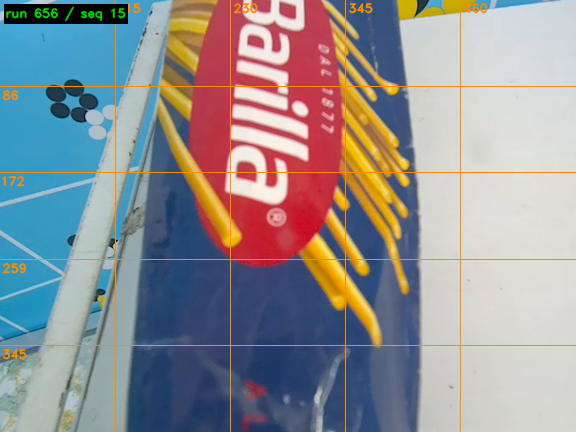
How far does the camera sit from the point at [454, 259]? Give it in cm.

Roughly 14.0 cm.

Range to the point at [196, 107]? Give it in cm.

Roughly 9.2 cm.

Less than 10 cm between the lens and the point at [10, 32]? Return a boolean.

False

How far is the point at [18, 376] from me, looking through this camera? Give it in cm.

Roughly 48.5 cm.

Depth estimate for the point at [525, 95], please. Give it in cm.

Roughly 17.6 cm.

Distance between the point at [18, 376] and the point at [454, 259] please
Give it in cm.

Roughly 54.5 cm.

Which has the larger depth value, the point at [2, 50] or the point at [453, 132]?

The point at [2, 50].

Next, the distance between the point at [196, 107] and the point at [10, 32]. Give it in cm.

Roughly 28.0 cm.

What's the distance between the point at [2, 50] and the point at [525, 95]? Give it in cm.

Roughly 32.8 cm.

